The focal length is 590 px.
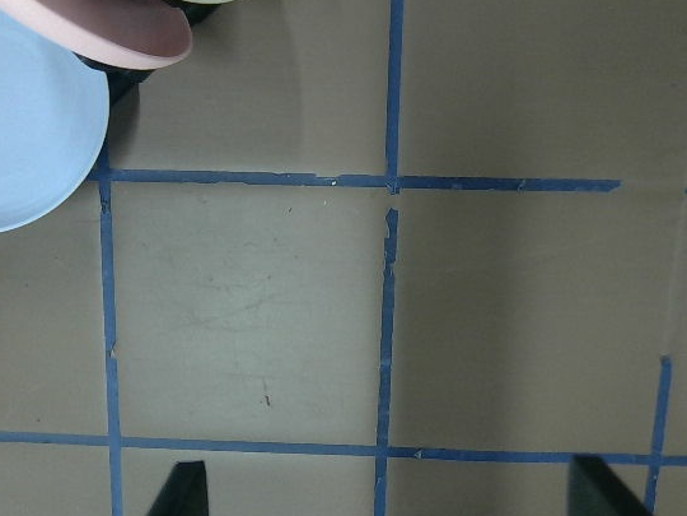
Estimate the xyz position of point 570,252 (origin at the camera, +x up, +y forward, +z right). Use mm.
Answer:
(4, 493, 189)

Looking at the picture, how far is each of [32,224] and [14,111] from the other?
0.096m

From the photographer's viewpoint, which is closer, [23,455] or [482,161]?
[482,161]

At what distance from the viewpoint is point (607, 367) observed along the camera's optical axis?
0.509m

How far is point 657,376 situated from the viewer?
1.670ft

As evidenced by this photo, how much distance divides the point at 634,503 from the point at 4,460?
574 millimetres

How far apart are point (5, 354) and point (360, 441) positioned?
325mm

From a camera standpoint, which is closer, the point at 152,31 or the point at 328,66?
the point at 152,31

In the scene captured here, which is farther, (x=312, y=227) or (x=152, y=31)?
(x=312, y=227)

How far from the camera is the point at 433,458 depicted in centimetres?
52.8

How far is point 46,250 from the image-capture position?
50.3cm

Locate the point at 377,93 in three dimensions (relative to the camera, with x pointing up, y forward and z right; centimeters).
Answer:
(13.2, 47.5, 2.7)

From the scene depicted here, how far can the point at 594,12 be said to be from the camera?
0.460 metres

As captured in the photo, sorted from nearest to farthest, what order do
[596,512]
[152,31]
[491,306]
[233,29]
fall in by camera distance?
[596,512], [152,31], [233,29], [491,306]

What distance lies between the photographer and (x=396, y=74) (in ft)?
1.548

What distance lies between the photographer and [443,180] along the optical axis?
486 millimetres

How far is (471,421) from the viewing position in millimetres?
521

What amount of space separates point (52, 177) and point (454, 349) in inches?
13.96

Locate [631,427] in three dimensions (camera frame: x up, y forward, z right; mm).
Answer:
(-148, 518, 252)

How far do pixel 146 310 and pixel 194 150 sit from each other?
0.144m

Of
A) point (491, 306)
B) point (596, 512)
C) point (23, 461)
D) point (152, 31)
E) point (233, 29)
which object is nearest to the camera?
point (596, 512)

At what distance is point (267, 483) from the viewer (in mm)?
536

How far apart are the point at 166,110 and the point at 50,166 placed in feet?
0.326
